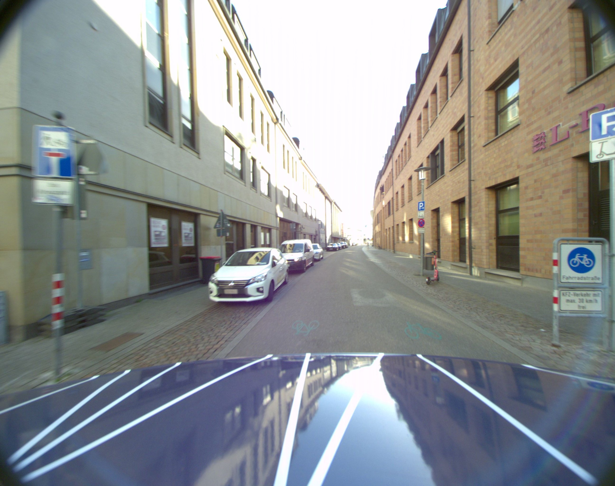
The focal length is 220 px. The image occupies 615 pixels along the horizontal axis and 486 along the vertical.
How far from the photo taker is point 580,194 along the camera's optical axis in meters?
5.31

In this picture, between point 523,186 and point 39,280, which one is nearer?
point 39,280

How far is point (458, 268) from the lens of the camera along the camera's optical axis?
10.8 m

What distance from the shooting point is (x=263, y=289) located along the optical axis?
5543mm

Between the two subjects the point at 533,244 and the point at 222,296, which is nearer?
the point at 222,296

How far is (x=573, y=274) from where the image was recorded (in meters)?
3.08

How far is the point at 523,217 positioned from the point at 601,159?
14.3 ft

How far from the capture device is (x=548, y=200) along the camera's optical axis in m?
5.96

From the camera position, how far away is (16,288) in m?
3.63

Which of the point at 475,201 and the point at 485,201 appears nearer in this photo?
the point at 485,201

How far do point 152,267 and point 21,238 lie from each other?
2.84 meters

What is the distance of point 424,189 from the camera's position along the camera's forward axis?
15.5 m

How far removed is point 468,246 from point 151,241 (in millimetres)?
12342

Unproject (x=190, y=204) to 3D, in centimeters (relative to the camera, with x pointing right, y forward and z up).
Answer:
(-415, 761, 143)

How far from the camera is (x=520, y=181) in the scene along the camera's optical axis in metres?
6.84

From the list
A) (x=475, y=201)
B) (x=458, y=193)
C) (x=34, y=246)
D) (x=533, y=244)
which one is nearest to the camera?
(x=34, y=246)

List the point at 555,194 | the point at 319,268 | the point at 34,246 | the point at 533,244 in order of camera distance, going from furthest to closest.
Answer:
the point at 319,268 → the point at 533,244 → the point at 555,194 → the point at 34,246

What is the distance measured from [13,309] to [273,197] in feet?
49.6

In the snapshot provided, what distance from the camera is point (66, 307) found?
428 centimetres

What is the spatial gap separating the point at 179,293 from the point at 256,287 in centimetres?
343

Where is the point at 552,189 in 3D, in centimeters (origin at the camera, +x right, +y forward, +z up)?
(660, 585, 151)

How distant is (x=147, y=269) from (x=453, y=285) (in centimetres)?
1051

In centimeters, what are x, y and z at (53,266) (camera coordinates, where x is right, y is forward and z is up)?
(-484, 410, -40)
